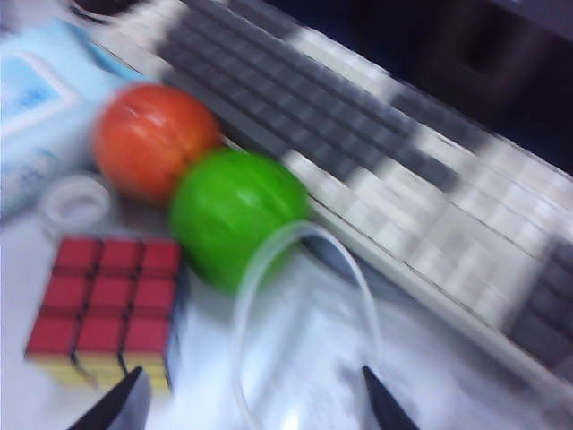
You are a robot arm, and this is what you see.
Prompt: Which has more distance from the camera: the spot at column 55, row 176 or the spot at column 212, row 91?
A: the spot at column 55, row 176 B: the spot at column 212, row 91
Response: B

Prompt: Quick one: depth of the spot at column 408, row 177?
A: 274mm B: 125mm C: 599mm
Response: A

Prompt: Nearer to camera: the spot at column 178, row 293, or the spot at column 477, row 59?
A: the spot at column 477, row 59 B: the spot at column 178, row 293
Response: B

